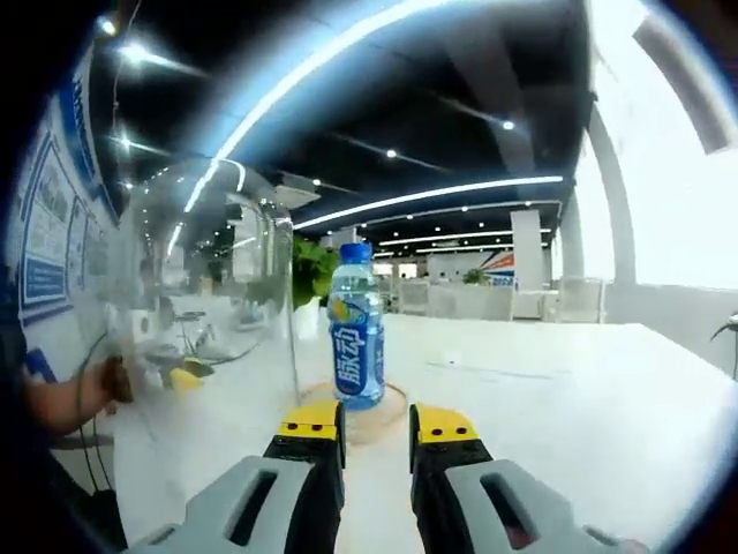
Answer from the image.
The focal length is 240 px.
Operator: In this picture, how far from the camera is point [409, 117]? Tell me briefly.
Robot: The depth of point [409, 117] is 2.39 m.
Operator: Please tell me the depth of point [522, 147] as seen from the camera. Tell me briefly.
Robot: The camera sees point [522, 147] at a depth of 2.62 m.
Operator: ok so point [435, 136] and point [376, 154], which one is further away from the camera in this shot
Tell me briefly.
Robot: Between point [376, 154] and point [435, 136], the one that lies farther from the camera is point [376, 154].
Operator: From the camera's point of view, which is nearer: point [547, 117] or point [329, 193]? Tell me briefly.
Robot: Out of point [547, 117] and point [329, 193], closest to the camera is point [547, 117].
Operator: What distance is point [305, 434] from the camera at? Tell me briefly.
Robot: Looking through the camera, point [305, 434] is about 0.07 m away.
